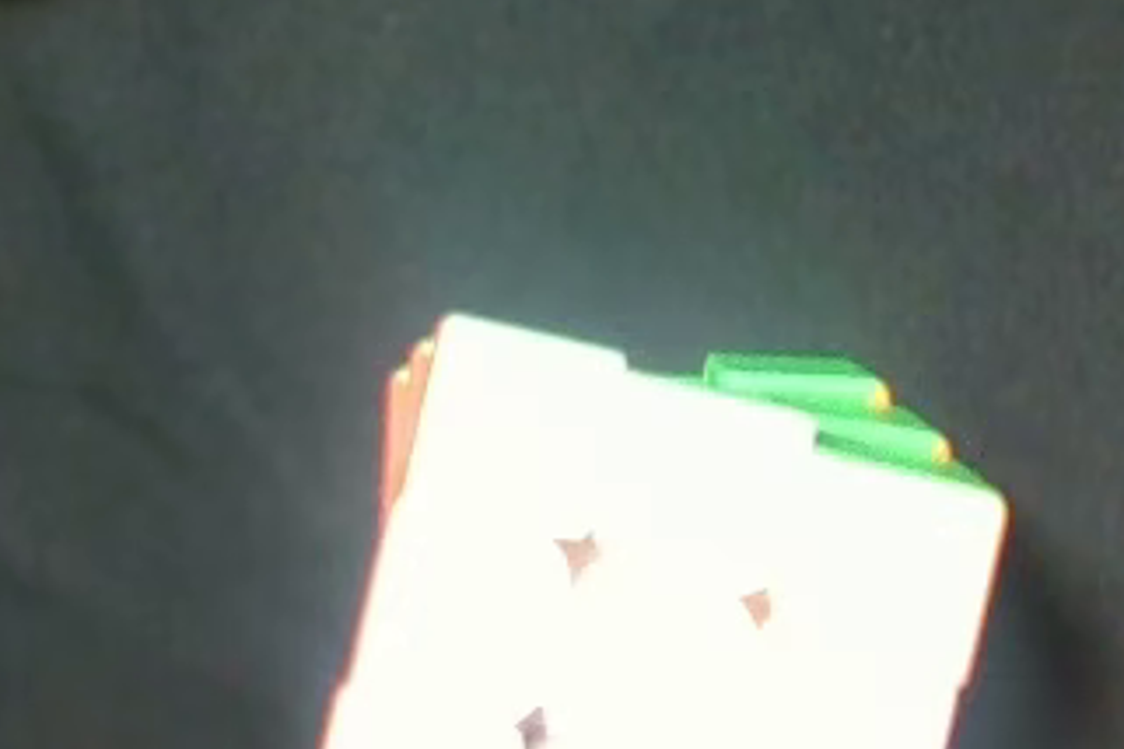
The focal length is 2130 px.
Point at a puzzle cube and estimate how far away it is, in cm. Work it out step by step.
Position in the image: (642, 722)
Opposite edges: (365, 600), (952, 716)
Span in the image = sqrt((952 - 365)^2 + (716 - 600)^2) = 598 px
True span ≈ 5.5 cm
Depth = focal length * true span / span in the image = 2130 * 5.5 / 598 = 19.6 cm
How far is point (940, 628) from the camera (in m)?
0.20
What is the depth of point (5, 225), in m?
0.26
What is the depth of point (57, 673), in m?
0.26
